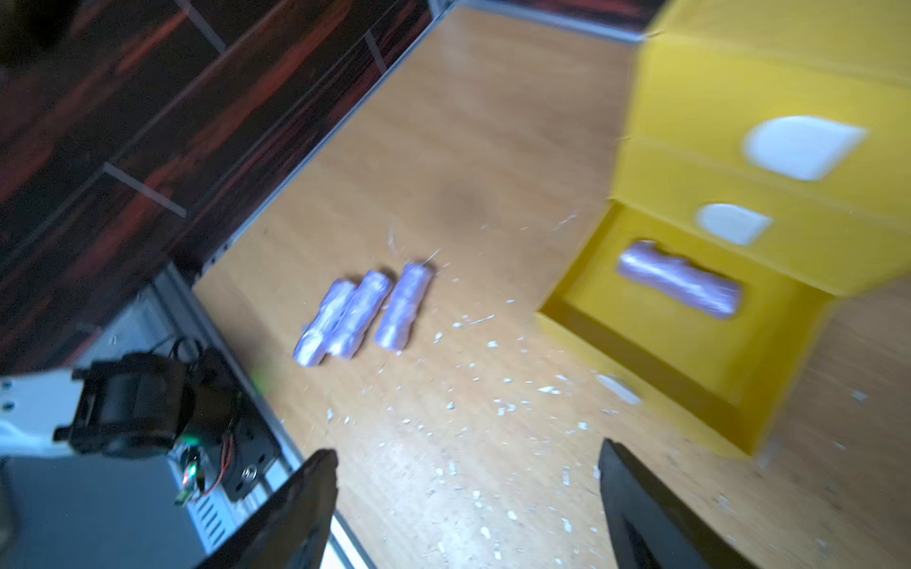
the yellow drawer near x=823, y=243 in-plane fingertip correction: right 9.7 inches and up 0.5 inches
the lilac roll near x=700, y=289 depth along approach from the fingertips: 8.0 inches
the lilac roll near x=700, y=289 L/R of the fingertips: right
forward fingertip travel left to the yellow drawer near x=823, y=243: 5.7 inches
